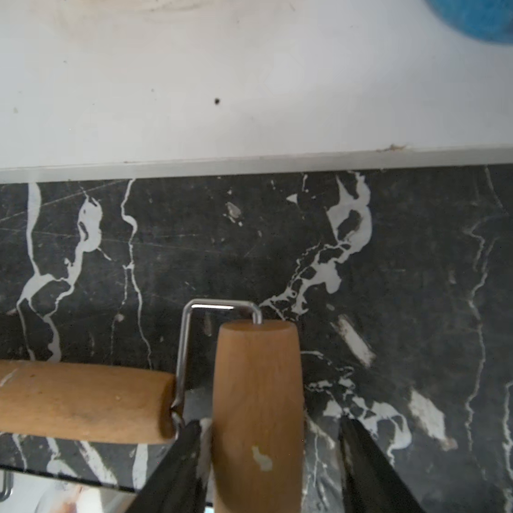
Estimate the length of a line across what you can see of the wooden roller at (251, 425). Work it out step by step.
Actual size ≈ 2.7 cm
Edge pixels: (212, 425), (303, 425)
Size in the image = 303 - 212 = 91 px
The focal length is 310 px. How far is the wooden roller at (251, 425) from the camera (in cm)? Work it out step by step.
Distance from the camera = focal length × actual size / size in the image = 310 × 2.7 / 91 = 9.2 cm
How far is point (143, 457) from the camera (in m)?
0.127
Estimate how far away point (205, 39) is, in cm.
11.5
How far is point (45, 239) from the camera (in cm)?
13.7
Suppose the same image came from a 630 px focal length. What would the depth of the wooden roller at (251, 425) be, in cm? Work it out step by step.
Distance from the camera = focal length × actual size / size in the image = 630 × 2.7 / 91 = 18.7 cm
